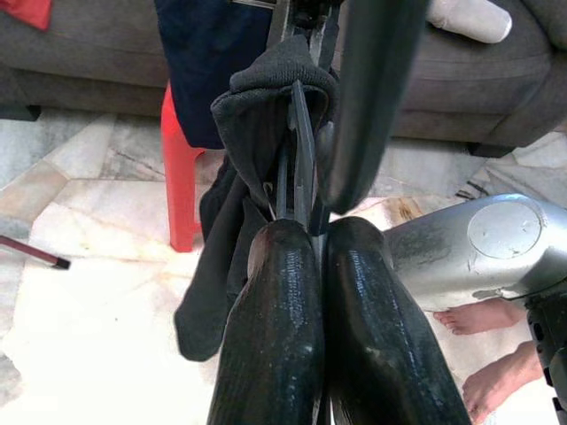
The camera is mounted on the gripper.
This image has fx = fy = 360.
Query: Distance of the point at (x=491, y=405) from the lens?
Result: Somewhere near 63.6 cm.
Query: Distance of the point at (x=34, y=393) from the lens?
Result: Somewhere near 70.0 cm.
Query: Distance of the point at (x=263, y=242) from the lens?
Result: Somewhere near 7.9 cm.
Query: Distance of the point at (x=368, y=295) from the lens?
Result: Somewhere near 6.4 cm.
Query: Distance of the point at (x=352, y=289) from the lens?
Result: Somewhere near 6.6 cm.
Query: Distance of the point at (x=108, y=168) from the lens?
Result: Somewhere near 99.7 cm.
